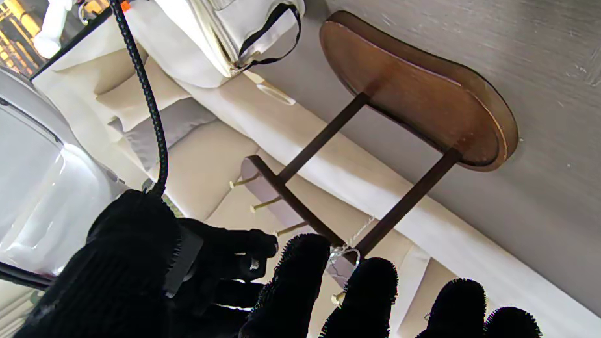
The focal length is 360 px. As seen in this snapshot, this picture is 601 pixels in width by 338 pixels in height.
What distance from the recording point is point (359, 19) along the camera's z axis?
0.34 meters

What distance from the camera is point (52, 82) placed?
728mm

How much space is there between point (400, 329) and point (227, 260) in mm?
281

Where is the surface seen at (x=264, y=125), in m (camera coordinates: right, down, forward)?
(-0.066, -0.079, 0.672)

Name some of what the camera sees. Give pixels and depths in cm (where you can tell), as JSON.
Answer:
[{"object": "necklace", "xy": [350, 249]}, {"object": "brown wooden stand", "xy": [421, 100], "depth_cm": 33.3}]

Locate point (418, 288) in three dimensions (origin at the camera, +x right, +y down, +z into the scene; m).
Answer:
(0.166, 0.168, 0.484)

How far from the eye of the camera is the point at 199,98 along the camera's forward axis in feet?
2.44

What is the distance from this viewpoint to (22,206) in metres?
0.18

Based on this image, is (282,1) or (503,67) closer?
(503,67)

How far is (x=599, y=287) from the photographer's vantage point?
0.34 m

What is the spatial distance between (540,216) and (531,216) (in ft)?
0.04

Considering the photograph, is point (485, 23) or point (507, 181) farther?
point (507, 181)

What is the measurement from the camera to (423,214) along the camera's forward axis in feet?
1.75

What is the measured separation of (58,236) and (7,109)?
0.08 meters

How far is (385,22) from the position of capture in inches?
12.17

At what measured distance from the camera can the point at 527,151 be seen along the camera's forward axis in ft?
0.92

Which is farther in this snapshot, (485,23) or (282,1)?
(282,1)

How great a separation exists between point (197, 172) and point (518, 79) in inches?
19.78
